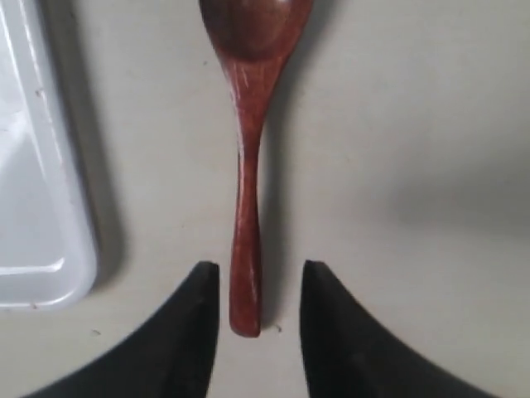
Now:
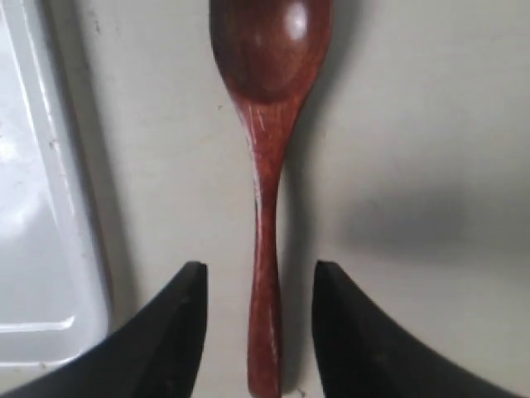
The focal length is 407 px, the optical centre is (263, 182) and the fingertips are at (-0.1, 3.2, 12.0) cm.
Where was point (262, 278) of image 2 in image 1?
[244, 224]
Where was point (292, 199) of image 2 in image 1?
[272, 152]
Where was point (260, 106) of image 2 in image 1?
[244, 64]
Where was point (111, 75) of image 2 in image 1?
[97, 26]
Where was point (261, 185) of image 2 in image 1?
[243, 138]
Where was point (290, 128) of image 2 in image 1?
[272, 85]
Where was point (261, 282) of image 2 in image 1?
[242, 228]
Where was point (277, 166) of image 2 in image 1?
[259, 121]
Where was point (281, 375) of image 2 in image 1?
[260, 313]
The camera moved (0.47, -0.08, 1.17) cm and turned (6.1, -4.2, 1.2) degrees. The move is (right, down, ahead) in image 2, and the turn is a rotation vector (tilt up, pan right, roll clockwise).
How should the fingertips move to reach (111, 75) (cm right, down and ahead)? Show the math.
Same point in image 1: (97, 26)
Lens distortion: small
Corrected for the turn = (97, 26) rotated by (-6.1, 4.2, -1.2) degrees = (133, 80)
Disparity in x = 133 - 111 = 22 px
Pixels from centre = 133 - 263 = -130 px
Depth = (focal length * move right - pixels from centre * move ahead) / disparity = (407 * 0.47 - (-130) * 1.17) / 22 = (191.29 - (-152.1)) / 22 = 343.39 / 22 = 15.6 cm
Right of the camera = (x - centre x) * depth / focal length = (111 - 263) * 15.6 / 407 = -5.8 cm
Down from the camera = (y - centre y) * depth / focal length = (75 - 182) * 15.6 / 407 = -4.1 cm
From the fingertips = (right, down, depth) - fingertips = (-5.8, -4.1, 15.6) - (-0.1, 3.2, 12.0) = (-5.7, -7.3, 3.6) cm
Between the fingers? no
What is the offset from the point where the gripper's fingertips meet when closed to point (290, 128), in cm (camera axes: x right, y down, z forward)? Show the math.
Same point in image 1: (272, 85)
Lens distortion: small
Corrected for the turn = (272, 85) rotated by (-6.1, 4.2, -1.2) degrees = (300, 129)
Disparity in x = 300 - 290 = 10 px
Pixels from centre = 300 - 263 = 37 px
Depth = (focal length * move right - pixels from centre * move ahead) / disparity = (407 * 0.47 - 37 * 1.17) / 10 = (191.29 - 43.29) / 10 = 148 / 10 = 14.8 cm
Right of the camera = (x - centre x) * depth / focal length = (290 - 263) * 14.8 / 407 = 1.0 cm
Down from the camera = (y - centre y) * depth / focal length = (128 - 182) * 14.8 / 407 = -2.0 cm
From the fingertips = (right, down, depth) - fingertips = (1.0, -2.0, 14.8) - (-0.1, 3.2, 12.0) = (1.1, -5.2, 2.8) cm
Between the fingers? no
